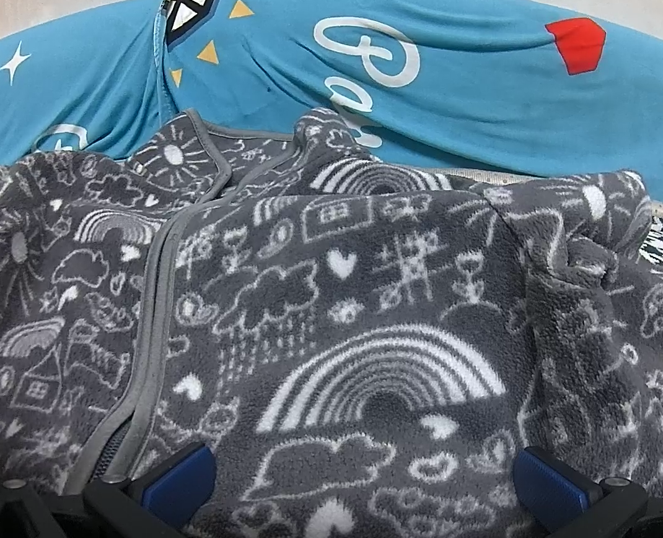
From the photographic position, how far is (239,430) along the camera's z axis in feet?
0.493

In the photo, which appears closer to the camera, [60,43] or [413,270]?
[413,270]

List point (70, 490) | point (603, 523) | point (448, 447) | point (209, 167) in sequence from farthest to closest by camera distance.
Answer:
point (209, 167)
point (448, 447)
point (70, 490)
point (603, 523)

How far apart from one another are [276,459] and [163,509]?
0.059 meters

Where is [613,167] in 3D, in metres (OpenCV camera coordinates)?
(0.227, -0.093, 0.325)

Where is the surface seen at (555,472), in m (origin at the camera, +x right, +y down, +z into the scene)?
(0.057, 0.051, 0.100)

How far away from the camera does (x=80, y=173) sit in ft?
0.886

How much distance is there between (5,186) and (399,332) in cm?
21.4

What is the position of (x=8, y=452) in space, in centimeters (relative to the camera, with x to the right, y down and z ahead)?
(-11.6, 5.8, 12.4)

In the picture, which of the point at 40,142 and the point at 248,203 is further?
the point at 40,142

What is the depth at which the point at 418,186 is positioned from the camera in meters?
0.263

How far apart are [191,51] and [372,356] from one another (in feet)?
1.034

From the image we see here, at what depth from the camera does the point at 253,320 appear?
179 mm

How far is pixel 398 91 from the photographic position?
13.26 inches

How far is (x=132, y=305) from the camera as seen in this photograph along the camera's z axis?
192 mm

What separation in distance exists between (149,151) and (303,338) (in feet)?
0.676

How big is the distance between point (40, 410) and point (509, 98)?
36.0cm

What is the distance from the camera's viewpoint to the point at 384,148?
35.0cm

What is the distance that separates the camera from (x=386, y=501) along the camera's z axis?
4.84 inches

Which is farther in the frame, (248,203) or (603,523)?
(248,203)

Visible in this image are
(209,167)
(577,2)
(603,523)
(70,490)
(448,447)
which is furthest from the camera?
(577,2)

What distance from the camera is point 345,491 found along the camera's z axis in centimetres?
12.7

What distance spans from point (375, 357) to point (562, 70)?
30.2cm
